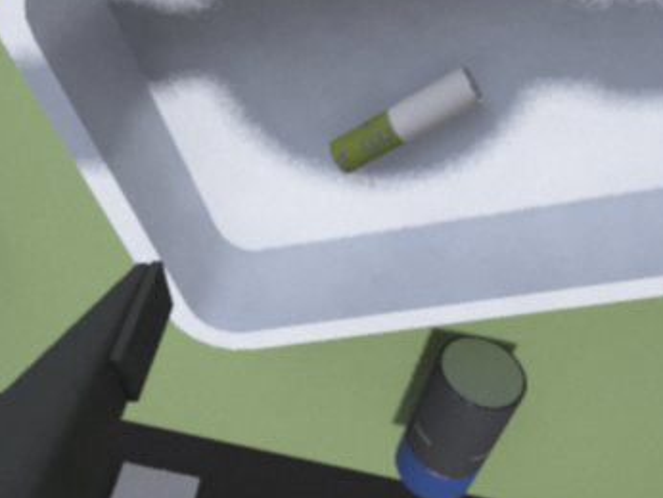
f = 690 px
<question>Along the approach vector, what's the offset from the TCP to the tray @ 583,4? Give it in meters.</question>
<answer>0.088m</answer>
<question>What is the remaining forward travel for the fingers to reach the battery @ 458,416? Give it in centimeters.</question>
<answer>5.8cm</answer>
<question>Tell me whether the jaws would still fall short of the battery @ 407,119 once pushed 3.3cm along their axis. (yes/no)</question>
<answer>yes</answer>
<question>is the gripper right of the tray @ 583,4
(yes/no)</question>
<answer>no</answer>
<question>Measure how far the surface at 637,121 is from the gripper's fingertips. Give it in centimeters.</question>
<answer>10.5cm</answer>
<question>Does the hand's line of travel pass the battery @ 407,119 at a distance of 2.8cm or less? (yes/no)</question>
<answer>yes</answer>
